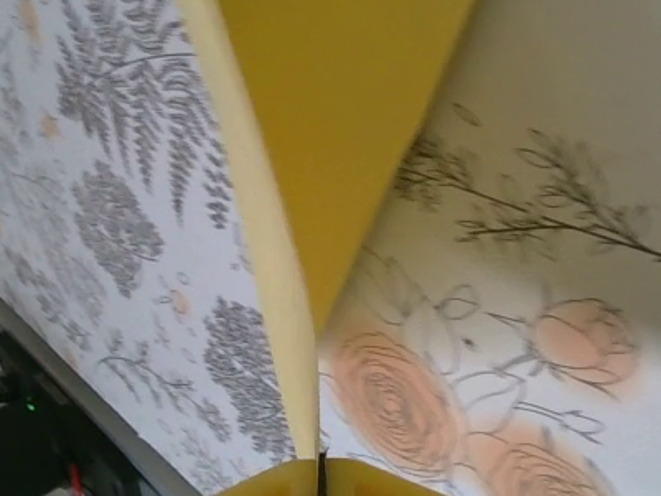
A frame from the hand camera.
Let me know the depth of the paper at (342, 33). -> Around 0.100 m.
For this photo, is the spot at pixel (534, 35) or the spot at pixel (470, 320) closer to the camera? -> The spot at pixel (534, 35).
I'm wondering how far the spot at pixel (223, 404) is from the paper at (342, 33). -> Around 0.160 m.
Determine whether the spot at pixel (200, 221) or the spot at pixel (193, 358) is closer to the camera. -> The spot at pixel (200, 221).
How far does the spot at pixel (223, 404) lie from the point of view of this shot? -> Around 0.227 m.
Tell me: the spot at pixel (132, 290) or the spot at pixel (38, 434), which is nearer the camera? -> The spot at pixel (132, 290).
